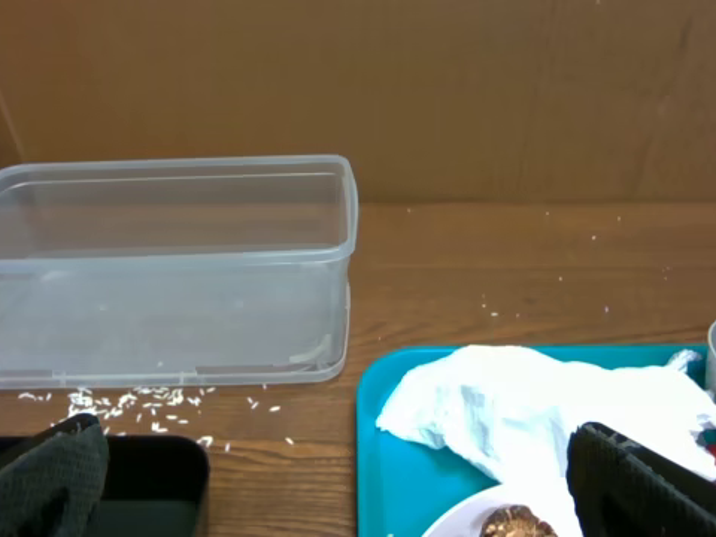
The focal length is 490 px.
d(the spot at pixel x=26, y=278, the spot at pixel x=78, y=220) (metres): 0.18
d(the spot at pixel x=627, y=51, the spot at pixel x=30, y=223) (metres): 0.63
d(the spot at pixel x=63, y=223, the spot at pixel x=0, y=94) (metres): 0.25
